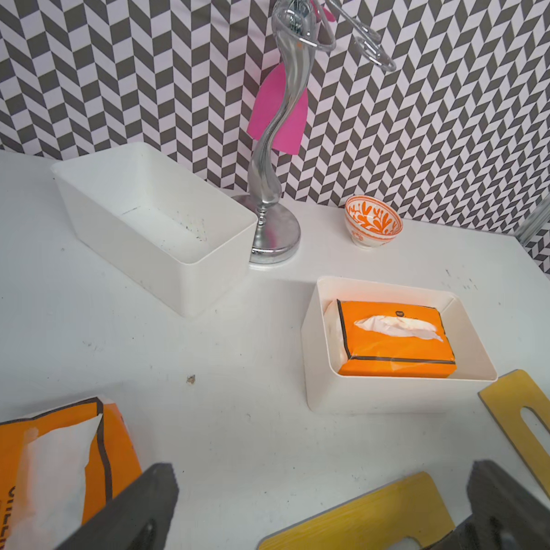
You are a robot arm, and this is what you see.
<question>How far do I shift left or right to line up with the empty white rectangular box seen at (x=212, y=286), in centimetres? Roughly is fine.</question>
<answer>About 13 centimetres left, I think.</answer>
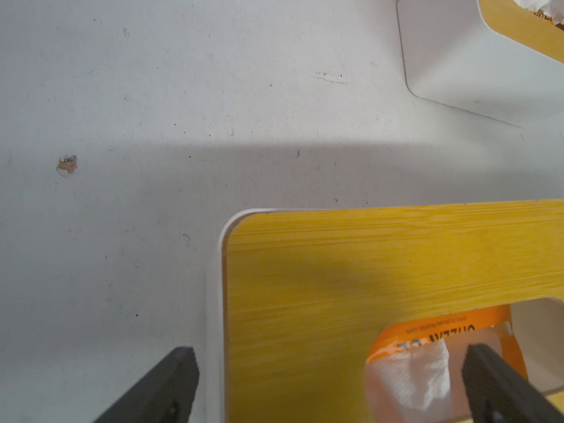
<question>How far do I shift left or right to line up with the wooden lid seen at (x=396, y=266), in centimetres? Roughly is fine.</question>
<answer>About 3 centimetres right, I think.</answer>
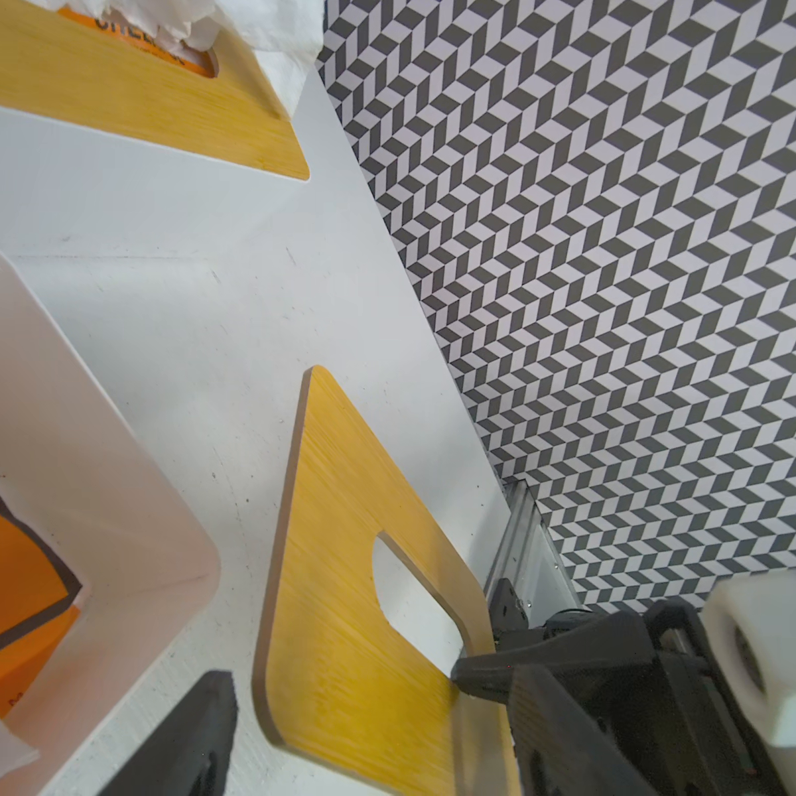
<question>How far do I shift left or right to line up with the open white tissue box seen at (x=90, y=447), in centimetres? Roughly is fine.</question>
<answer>About 10 centimetres left, I think.</answer>
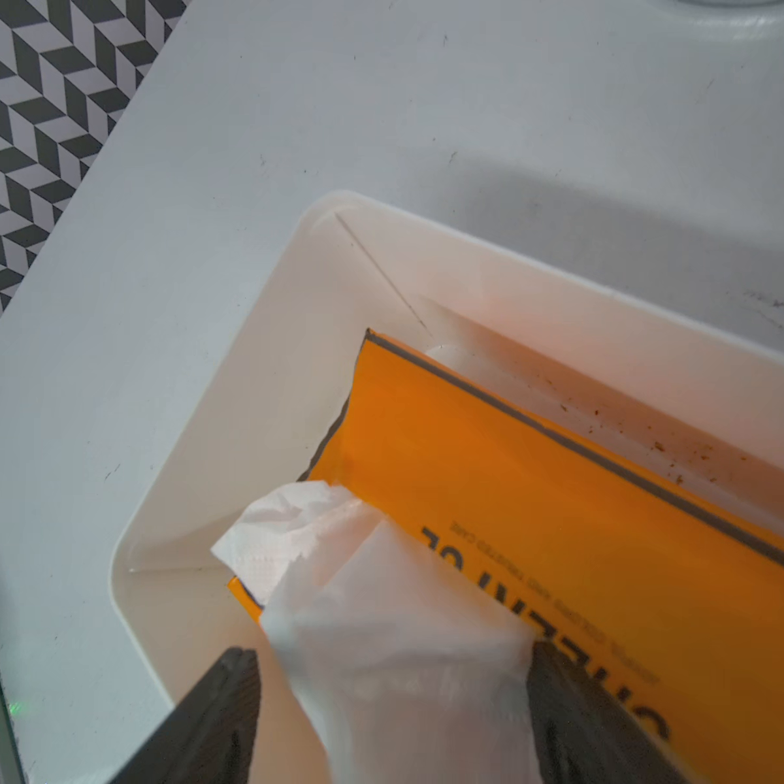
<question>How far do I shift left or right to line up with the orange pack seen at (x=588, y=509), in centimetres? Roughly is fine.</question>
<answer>About 5 centimetres right, I think.</answer>
